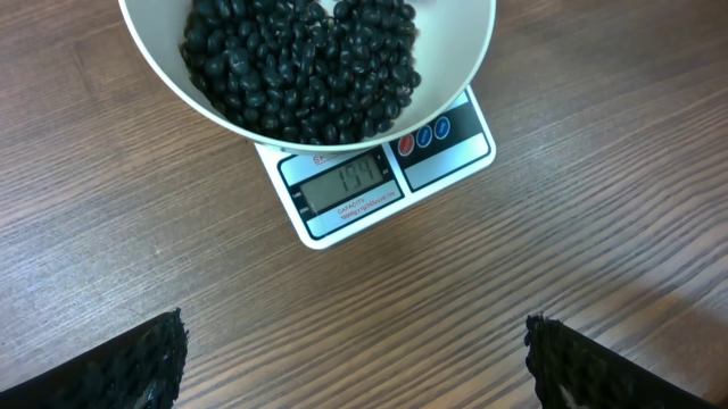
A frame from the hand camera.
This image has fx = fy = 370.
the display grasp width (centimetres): 2.1
